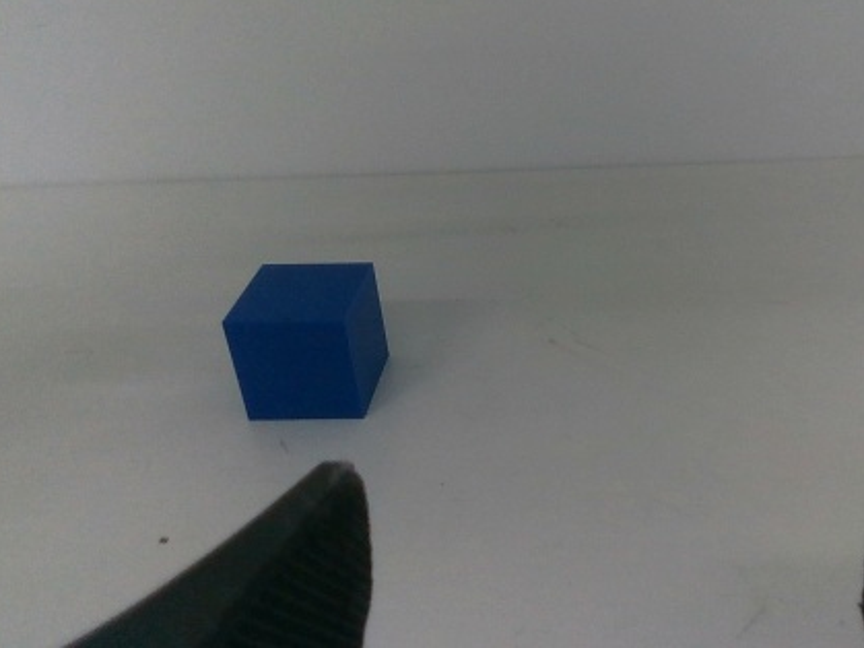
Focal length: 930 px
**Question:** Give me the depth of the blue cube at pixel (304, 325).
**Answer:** 0.387 metres

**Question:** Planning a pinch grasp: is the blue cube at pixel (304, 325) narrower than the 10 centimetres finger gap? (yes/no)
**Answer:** yes

